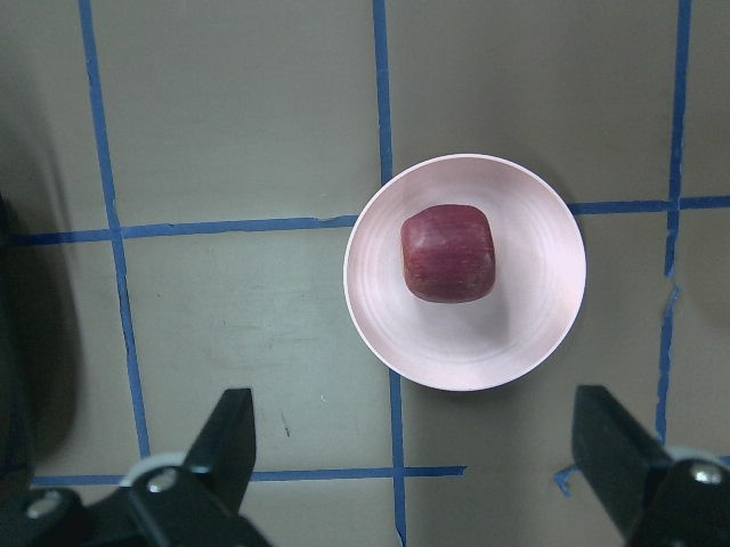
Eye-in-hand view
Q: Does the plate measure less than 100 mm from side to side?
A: Nope.
